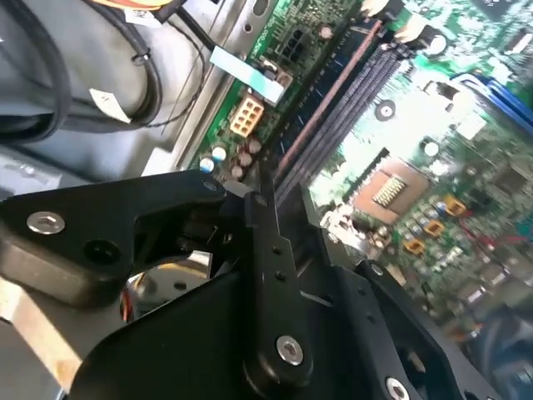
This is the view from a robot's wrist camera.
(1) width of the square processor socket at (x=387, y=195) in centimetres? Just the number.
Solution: 4.0
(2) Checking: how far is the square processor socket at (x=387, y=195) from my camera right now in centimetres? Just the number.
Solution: 21.3
